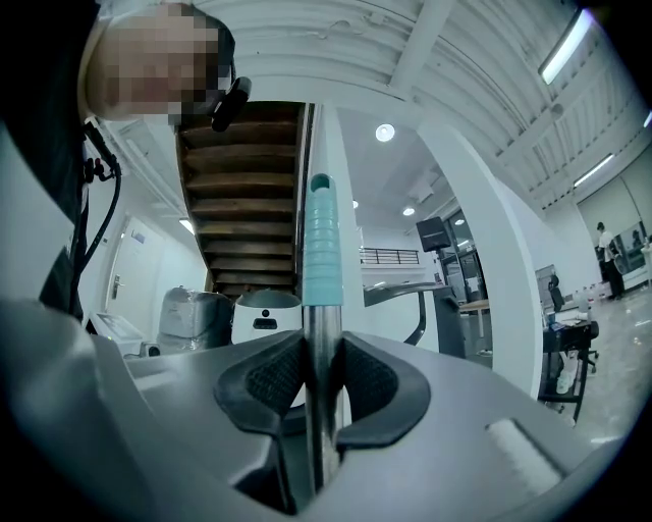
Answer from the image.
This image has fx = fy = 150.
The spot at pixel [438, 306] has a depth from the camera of 0.72 m.
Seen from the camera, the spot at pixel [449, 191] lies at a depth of 5.00 m.
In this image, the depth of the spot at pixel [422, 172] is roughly 4.71 m.
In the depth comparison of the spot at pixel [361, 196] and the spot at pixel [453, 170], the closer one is the spot at pixel [453, 170].
